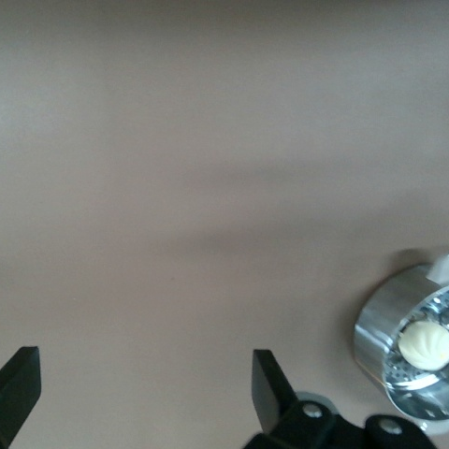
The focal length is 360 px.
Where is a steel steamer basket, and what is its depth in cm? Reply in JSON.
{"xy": [368, 338], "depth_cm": 55.5}
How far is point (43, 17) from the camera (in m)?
0.43
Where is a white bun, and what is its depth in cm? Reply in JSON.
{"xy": [424, 343], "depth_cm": 56.6}
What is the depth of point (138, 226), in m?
0.51
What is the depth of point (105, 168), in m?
0.49
